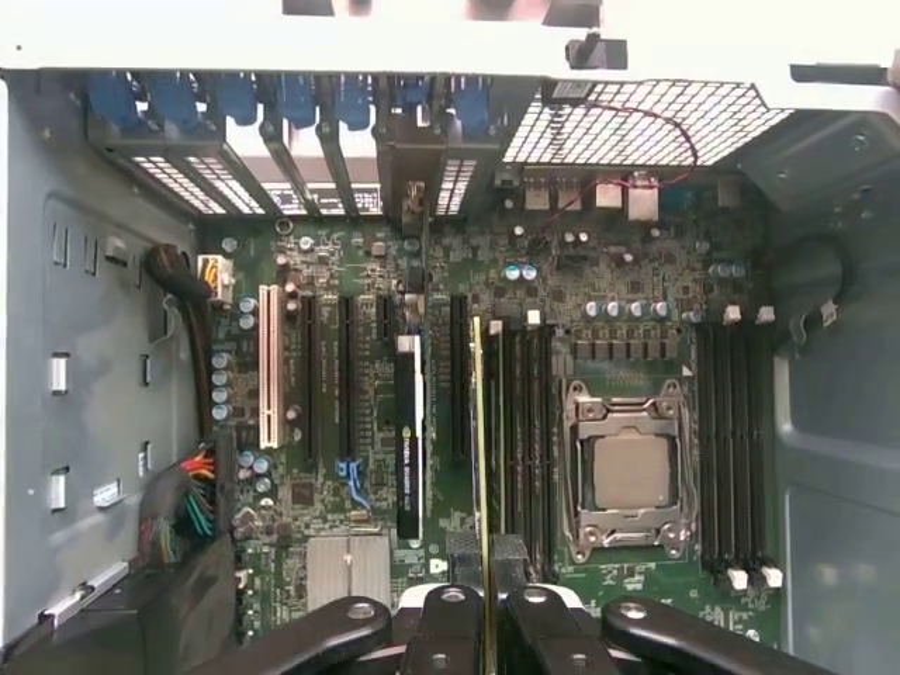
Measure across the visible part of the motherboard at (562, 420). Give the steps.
Physical span ~ 30.7 cm
Edge pixels: (225, 431), (766, 414)
Span in the image = sqrt((766 - 225)**2 + (431 - 414)**2) = 541 px
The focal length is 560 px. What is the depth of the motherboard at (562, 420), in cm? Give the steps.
Depth = focal length * physical span / span in the image = 560 * 30.7 / 541 = 31.8 cm
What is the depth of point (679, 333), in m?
0.324
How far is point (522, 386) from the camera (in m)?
0.313
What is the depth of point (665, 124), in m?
0.233
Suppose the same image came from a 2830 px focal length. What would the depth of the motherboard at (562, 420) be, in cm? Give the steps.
Depth = focal length * physical span / span in the image = 2830 * 30.7 / 541 = 160.6 cm
